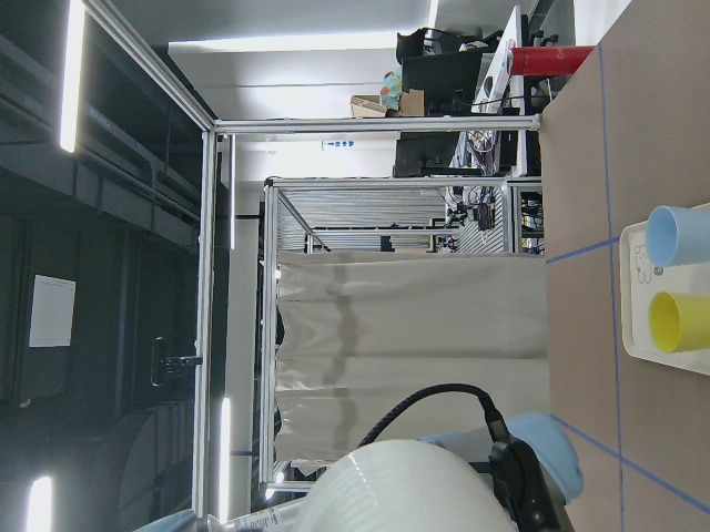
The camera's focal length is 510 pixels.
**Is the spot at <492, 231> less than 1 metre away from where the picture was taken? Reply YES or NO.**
NO

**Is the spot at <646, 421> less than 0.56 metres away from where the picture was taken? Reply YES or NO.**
NO

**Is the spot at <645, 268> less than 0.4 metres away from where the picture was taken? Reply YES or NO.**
NO

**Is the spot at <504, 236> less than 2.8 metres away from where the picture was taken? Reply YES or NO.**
YES

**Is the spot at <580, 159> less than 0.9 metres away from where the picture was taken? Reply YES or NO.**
NO

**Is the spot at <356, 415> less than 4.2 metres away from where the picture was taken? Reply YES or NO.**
YES

